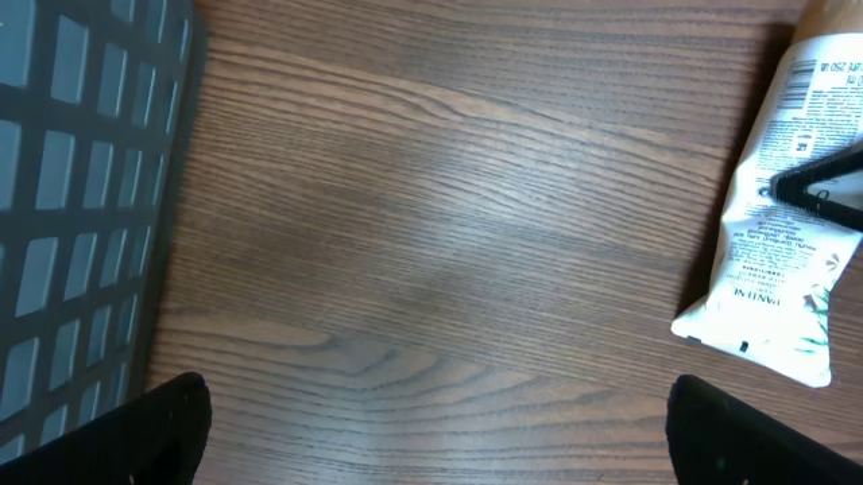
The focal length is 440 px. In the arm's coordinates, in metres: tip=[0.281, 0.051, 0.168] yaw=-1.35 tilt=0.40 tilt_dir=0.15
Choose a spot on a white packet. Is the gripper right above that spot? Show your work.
White packet: at (784, 251)
Going straight down, the gripper lands at: (422, 282)
Error right in the picture ≈ 0.209 m
Error up in the picture ≈ 0.025 m
Picture right, in the arm's axes = (cos(yaw), sin(yaw)) = (cos(-1.35), sin(-1.35)) = (0.219, -0.976)
Picture up, in the arm's axes = (-sin(yaw), cos(yaw)) = (0.976, 0.219)
Move = error right * picture right + error up * picture up = 0.209 * (0.219, -0.976) + 0.025 * (0.976, 0.219) = (0.070, -0.199) m
Target = tip + move = (0.281, 0.051) + (0.070, -0.199) = (0.351, -0.148) m
Length of the move = sqrt(0.070^2 + (-0.199)^2) = 0.211 m
Lined up (within 0.02 m)? 0.211 >= 0.02, so no
